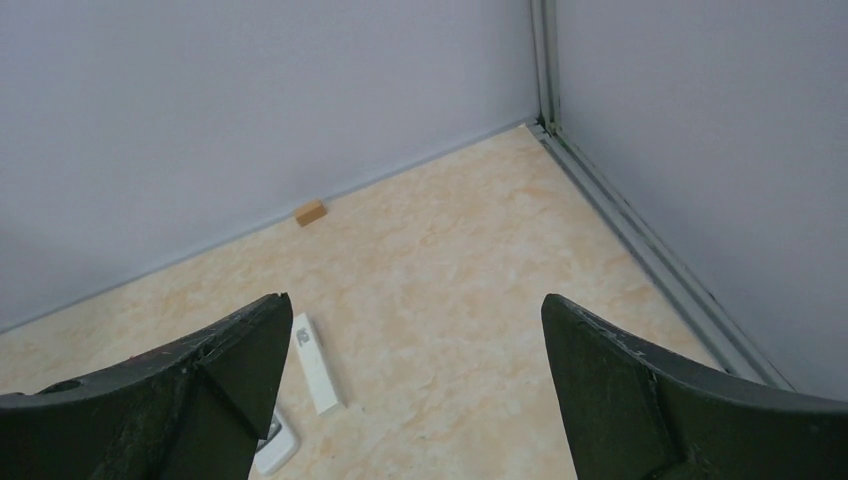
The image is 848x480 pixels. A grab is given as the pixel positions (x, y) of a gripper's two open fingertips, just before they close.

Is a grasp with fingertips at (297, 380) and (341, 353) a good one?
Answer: Yes

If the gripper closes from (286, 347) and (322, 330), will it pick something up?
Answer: No

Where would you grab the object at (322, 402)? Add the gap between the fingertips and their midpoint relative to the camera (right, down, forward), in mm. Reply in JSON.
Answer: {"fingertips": [[302, 375], [335, 355]], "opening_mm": 49, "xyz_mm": [-139, 161, 567]}

